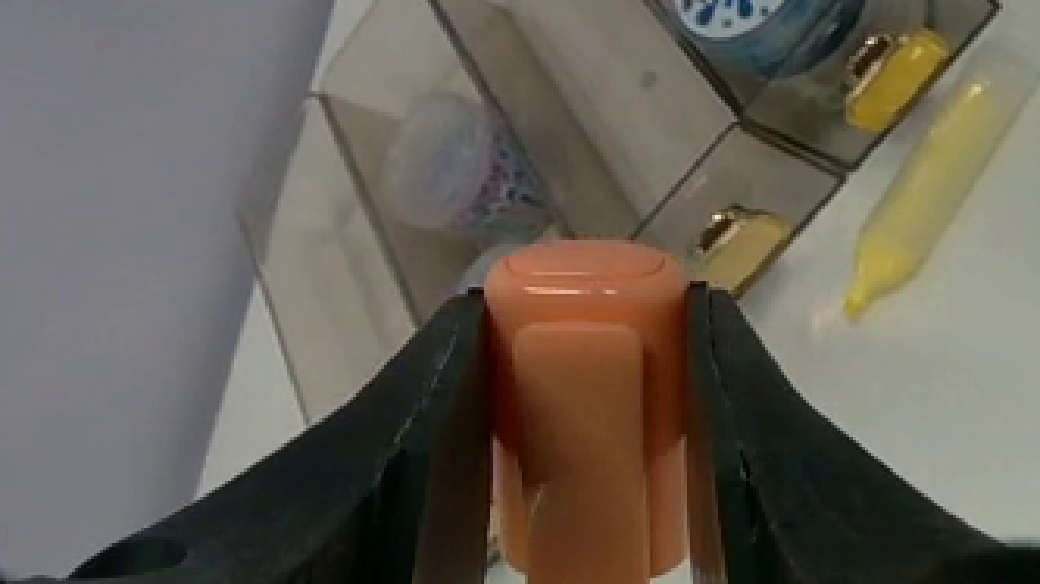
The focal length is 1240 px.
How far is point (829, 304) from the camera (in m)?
0.431
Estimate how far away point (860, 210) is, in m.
0.432
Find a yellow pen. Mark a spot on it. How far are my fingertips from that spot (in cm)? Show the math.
Where the fingertips would meet: at (593, 324), depth ≈ 14.9 cm
Yellow pen: at (932, 185), depth ≈ 40.3 cm
Forward = object depth - fingertip depth = 40.3 - 14.9 = 25.4 cm
Right of the fingertips ≈ 10.2 cm
Down from the fingertips ≈ -1.2 cm
Total distance = √(forward² + right² + down²) = √(25.4² + 10.2² + (-1.2)²) = 27.4 cm
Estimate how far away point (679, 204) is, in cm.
40.6
